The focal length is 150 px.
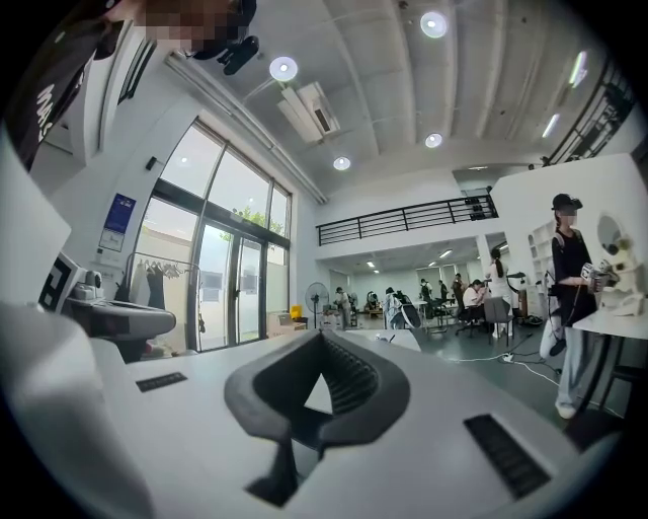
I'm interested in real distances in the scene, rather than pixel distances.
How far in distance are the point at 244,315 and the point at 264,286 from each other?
0.83 metres

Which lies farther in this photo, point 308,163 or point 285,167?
point 308,163

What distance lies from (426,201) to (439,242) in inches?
56.51

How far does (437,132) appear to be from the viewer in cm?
373.4

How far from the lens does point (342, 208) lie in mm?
5641

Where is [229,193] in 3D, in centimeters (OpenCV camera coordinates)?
(-208.3, -134.2, 283.2)

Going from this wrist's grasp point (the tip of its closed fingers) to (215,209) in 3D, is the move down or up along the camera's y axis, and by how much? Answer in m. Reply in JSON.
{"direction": "up", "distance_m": 0.907}

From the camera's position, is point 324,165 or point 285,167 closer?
point 285,167

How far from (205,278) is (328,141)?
5303mm

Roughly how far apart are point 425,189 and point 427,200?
44.5cm

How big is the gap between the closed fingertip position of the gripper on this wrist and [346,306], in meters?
6.09

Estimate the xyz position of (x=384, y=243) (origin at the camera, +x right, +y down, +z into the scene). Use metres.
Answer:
(1.877, -0.343, 4.562)

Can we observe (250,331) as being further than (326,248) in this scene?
No

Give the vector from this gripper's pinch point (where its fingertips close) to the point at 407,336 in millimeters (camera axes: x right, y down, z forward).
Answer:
(709, 638, 986)

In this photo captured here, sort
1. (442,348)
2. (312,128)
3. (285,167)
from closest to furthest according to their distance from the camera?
(442,348), (312,128), (285,167)

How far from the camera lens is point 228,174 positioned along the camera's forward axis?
280.6cm

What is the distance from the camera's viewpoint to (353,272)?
8.23 m

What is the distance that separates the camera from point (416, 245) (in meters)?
4.16

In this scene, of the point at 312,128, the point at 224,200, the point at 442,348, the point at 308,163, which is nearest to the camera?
the point at 442,348

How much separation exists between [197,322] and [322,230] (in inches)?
190.57

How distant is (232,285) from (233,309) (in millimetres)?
476

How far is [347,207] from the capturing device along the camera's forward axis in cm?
553.8

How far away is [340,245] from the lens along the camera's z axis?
17.072ft

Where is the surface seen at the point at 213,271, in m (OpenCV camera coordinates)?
(-2.026, 0.301, 2.360)

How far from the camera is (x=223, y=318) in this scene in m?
2.37

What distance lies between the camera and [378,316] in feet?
23.45

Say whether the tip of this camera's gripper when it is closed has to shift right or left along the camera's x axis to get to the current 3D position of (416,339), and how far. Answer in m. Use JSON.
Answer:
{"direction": "right", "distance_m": 2.087}
